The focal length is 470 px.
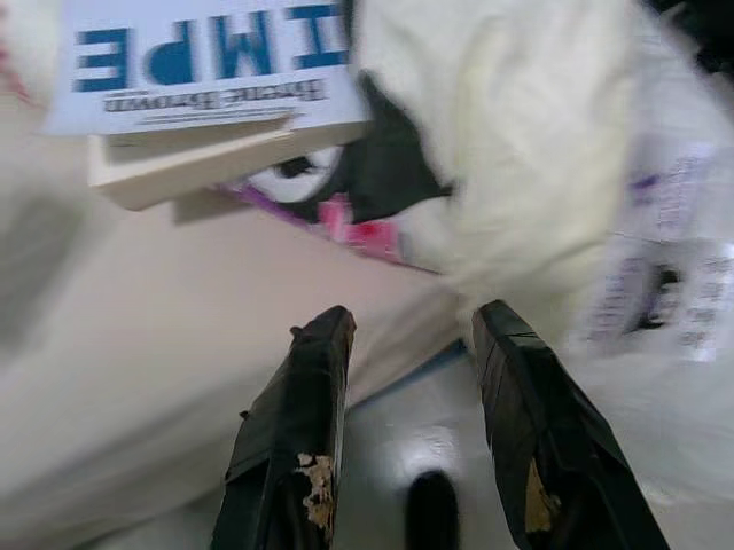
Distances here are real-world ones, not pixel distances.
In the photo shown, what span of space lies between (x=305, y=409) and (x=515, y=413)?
1.33 inches

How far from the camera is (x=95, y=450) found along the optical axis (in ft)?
0.903

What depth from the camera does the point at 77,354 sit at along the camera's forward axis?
27.2 centimetres

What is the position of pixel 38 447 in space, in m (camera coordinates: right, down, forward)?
(-0.189, 0.102, 0.263)

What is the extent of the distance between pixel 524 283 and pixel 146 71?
0.205 metres

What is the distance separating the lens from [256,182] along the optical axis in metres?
0.257

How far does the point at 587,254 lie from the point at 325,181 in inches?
5.05

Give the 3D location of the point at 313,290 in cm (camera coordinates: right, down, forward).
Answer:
(-3.3, 1.3, 27.6)

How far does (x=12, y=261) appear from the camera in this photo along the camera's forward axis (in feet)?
0.971

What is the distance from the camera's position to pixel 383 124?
0.205 meters

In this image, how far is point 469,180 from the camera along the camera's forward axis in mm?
188

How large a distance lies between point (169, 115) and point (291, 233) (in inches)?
3.77

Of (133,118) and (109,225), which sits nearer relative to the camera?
(133,118)

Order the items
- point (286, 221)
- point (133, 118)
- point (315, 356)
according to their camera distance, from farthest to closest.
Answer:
point (286, 221)
point (133, 118)
point (315, 356)

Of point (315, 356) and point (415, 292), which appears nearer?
point (315, 356)

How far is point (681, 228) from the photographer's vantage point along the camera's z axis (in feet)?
0.686

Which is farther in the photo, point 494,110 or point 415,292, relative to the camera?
point 415,292

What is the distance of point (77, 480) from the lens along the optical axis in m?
0.285

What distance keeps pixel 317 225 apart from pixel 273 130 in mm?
60

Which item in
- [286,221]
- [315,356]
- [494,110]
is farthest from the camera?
[286,221]

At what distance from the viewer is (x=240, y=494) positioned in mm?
61

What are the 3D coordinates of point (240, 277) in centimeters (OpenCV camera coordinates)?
(-7.8, 0.5, 28.0)

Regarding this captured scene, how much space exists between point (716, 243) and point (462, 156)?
0.436 feet
